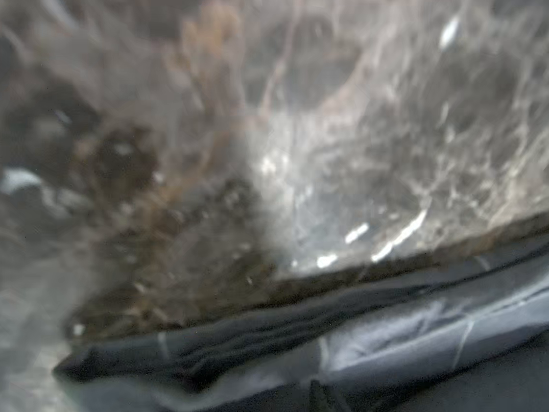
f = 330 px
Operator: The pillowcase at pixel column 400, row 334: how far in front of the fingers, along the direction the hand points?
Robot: 8 millimeters.
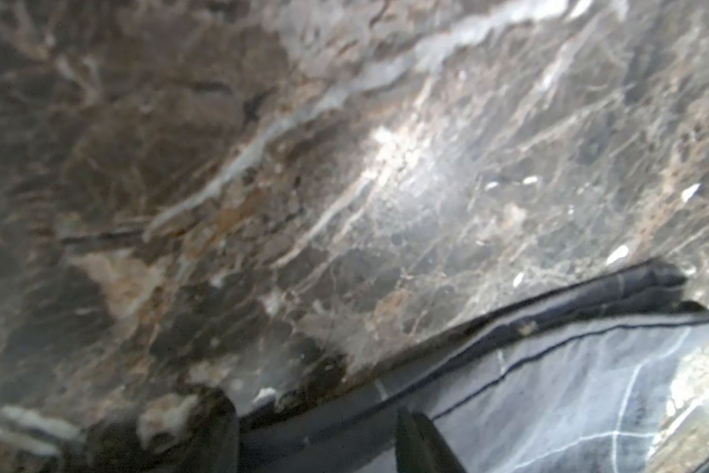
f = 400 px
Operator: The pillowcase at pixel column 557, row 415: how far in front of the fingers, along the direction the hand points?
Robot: 28 millimeters.
